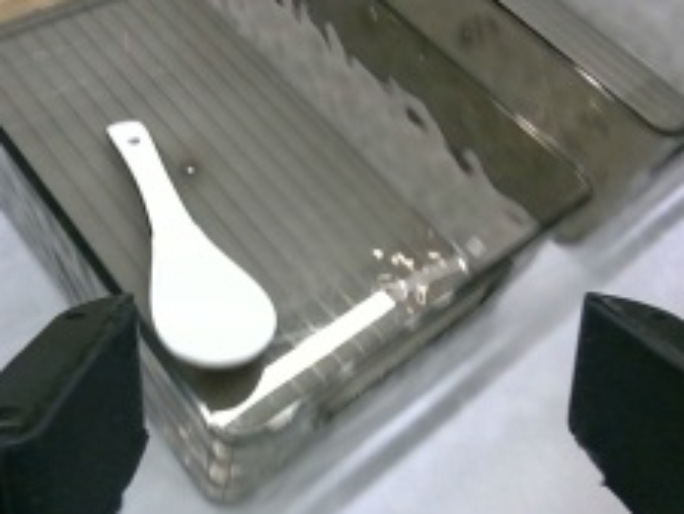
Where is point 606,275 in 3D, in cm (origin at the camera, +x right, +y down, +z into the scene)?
(12.0, 0.9, 30.9)

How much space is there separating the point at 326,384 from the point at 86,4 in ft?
0.871

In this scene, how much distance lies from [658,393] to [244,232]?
213 mm

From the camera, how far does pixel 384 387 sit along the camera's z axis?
254 mm

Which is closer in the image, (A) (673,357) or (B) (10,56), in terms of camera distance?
(A) (673,357)

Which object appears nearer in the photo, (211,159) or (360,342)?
(360,342)

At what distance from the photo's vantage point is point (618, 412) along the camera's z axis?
0.301 feet

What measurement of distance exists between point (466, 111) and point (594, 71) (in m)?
0.173

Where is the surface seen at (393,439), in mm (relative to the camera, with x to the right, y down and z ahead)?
(19, 68, 244)

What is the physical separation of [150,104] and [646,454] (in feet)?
0.898

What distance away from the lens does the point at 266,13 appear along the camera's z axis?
12.71 inches

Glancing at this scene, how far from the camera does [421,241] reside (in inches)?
11.58

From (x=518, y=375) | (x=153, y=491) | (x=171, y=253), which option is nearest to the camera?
(x=153, y=491)

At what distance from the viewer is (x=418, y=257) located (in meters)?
0.289

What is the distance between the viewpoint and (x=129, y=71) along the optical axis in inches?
12.48

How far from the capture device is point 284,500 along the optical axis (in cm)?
22.4

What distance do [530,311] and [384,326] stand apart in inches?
2.67

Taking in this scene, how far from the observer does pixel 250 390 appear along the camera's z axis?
24.0 cm

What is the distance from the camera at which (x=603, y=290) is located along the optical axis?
30.3 centimetres

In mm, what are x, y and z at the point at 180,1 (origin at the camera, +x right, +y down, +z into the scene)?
(-86, -135, 351)

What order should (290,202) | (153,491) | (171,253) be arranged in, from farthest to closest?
(290,202) > (171,253) > (153,491)

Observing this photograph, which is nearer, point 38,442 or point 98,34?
point 38,442
